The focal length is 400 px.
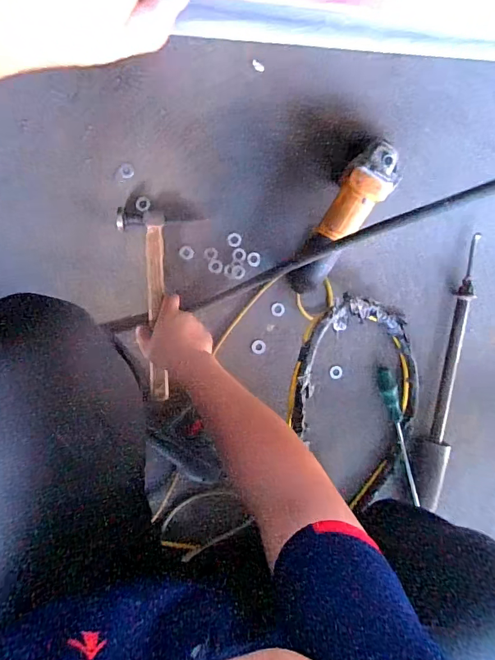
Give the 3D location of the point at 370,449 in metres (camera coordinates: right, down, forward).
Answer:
(0.225, 0.218, 0.725)

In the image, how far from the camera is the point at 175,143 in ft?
2.151

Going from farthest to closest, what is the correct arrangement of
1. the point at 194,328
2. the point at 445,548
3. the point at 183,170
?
1. the point at 183,170
2. the point at 194,328
3. the point at 445,548

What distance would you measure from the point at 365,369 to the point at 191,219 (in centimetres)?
40.3

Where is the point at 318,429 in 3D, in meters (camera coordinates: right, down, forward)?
(0.129, 0.180, 0.721)

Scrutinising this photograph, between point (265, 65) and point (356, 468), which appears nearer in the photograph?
point (265, 65)

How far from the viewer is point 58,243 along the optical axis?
64.6 centimetres

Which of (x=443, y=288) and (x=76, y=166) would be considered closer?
(x=76, y=166)

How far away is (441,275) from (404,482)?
1.245 feet

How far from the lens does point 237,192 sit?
26.81 inches

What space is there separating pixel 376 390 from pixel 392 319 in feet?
0.435

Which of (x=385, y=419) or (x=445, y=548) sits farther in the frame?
(x=385, y=419)

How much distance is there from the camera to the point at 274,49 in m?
0.651

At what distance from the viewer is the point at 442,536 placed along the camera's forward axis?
0.420 metres

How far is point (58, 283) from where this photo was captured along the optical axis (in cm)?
64.6

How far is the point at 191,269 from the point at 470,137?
546mm

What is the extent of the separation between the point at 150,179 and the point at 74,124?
13.7 centimetres

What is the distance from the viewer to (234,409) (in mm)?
501

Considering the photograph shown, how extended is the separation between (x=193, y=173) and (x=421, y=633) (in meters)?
0.682

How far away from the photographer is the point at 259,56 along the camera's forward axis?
648 millimetres

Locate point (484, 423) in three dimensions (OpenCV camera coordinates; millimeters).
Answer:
(520, 205, 871)

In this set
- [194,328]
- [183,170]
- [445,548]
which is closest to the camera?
[445,548]

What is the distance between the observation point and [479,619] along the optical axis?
1.260ft
